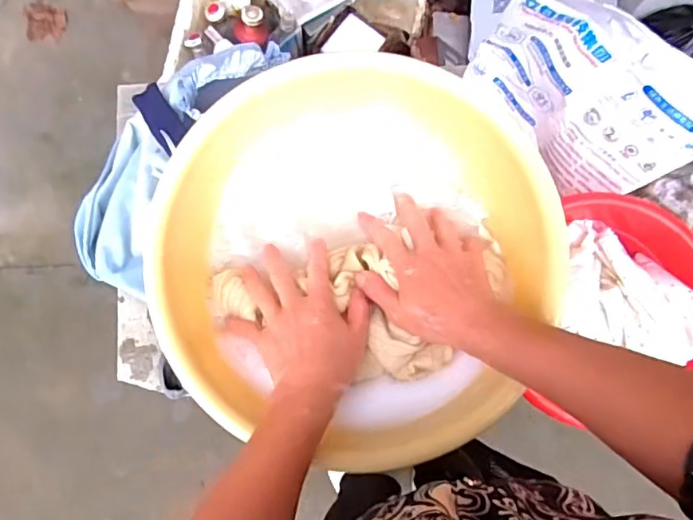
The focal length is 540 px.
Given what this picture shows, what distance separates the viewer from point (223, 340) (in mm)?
555

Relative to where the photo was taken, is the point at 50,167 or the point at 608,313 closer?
the point at 608,313

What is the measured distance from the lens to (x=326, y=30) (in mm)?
1249

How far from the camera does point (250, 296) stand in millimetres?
554

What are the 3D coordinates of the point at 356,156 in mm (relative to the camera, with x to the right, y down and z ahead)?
(11, -115, 605)

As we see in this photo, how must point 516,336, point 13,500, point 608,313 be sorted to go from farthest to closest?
point 13,500
point 608,313
point 516,336

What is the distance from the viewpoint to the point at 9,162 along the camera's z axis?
5.026 feet

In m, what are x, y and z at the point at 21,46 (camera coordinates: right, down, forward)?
(-0.992, -0.652, 1.611)

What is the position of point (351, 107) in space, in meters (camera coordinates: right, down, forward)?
(0.005, -0.167, 0.594)

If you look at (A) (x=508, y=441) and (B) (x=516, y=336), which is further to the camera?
(A) (x=508, y=441)

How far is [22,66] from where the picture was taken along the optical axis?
5.206ft

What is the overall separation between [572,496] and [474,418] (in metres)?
0.128

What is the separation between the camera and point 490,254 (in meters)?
0.570

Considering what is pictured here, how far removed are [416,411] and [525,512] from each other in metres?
0.149

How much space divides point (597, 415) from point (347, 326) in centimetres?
21.8

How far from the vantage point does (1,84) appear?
5.144 ft

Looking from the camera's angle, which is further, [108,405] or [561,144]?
[108,405]

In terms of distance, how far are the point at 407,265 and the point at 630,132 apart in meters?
0.487

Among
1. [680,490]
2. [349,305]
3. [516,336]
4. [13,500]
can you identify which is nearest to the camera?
[680,490]

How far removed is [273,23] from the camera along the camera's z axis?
130.0 centimetres

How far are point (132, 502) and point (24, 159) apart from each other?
1005 mm

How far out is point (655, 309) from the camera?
0.802 metres

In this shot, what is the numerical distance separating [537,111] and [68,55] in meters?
1.395
